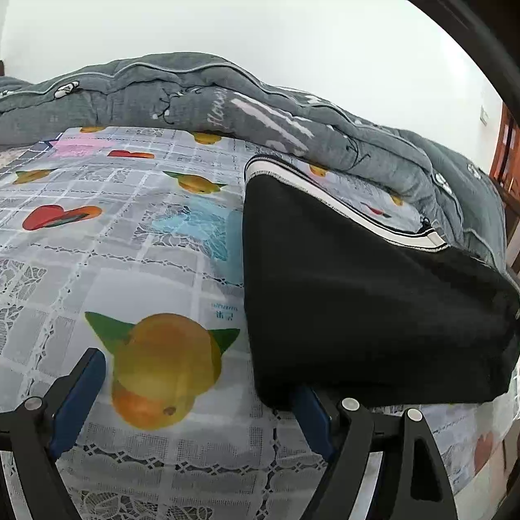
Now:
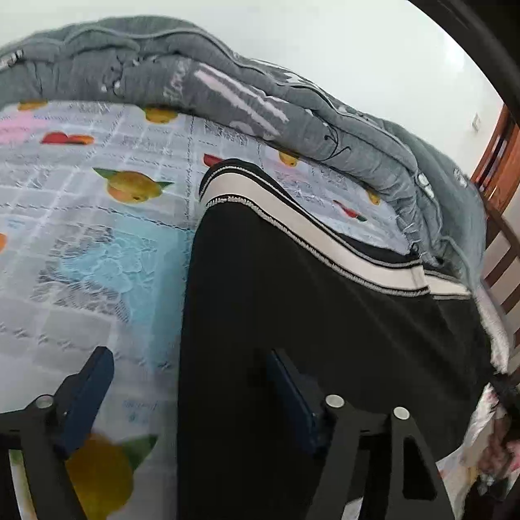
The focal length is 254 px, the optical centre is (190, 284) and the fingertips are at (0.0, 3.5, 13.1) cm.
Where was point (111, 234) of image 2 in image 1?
[188, 209]
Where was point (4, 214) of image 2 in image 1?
[93, 197]
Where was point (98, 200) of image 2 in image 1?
[173, 190]
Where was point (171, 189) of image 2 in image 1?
[227, 188]
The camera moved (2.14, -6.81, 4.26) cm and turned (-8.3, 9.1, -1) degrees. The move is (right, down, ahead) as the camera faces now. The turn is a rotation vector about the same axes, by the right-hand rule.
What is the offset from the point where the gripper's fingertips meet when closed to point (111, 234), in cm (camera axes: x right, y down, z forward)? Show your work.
Match in image 1: (188, 209)
Lens distortion: small
Without the rotation = (188, 209) rotated by (8.3, -9.1, 1) degrees = (148, 165)
Shift in y = 165 - 234 = -69 px
Pixels from centre = 165 - 284 = -119 px
Depth = (focal length * move down - pixels from centre * move ahead) / shift = (254 * (-6.81) - (-119) * 4.26) / (-69) = (-1729.74 - (-506.94)) / (-69) = -1222.8 / (-69) = 17.7 cm
Right of the camera ~ -5.8 cm
Down from the camera ~ -3.6 cm
Offset = (right, down, depth) - fingertips = (-5.8, -3.6, 17.7) - (0.0, 3.5, 13.1) = (-5.8, -7.1, 4.6) cm
Would the fingertips close on that exact spot? no
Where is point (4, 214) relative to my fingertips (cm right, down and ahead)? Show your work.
Match in image 1: (93, 197)
Lens distortion: large, but it has little effect on this depth
Without the rotation = (93, 197) rotated by (8.3, -9.1, 1) degrees = (37, 142)
Shift in y = 142 - 214 = -72 px
Pixels from centre = 142 - 284 = -142 px
Depth = (focal length * move down - pixels from centre * move ahead) / shift = (254 * (-6.81) - (-142) * 4.26) / (-72) = (-1729.74 - (-604.92)) / (-72) = -1124.82 / (-72) = 15.6 cm
Right of the camera ~ -14.8 cm
Down from the camera ~ -5.5 cm
Offset = (right, down, depth) - fingertips = (-14.8, -5.5, 15.6) - (0.0, 3.5, 13.1) = (-14.8, -9.0, 2.5) cm
Would the fingertips close on that exact spot? no
